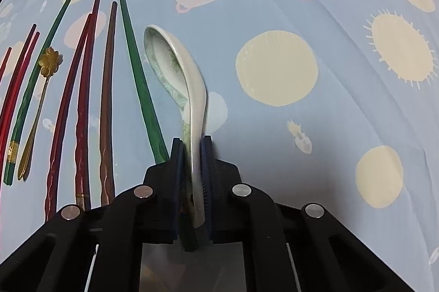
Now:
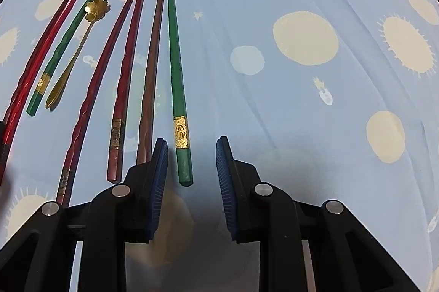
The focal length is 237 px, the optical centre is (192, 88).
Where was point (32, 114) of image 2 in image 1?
[9, 183]
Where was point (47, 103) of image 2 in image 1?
[19, 173]
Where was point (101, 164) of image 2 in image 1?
hidden
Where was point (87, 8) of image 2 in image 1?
[40, 62]
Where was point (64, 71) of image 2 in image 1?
[29, 137]
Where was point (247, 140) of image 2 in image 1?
hidden
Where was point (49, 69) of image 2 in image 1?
[15, 135]
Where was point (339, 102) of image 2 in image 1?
[321, 146]
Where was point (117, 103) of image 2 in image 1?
[78, 175]
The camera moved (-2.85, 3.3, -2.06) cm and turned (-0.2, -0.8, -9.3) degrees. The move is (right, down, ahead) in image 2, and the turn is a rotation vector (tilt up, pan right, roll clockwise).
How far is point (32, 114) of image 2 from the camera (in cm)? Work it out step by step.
Match in image 1: (9, 183)
Lens distortion: too large to triangulate
Depth ≈ 16.5 cm
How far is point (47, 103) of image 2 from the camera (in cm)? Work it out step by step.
Match in image 1: (19, 173)
Lens distortion: too large to triangulate
Depth ≈ 16.6 cm
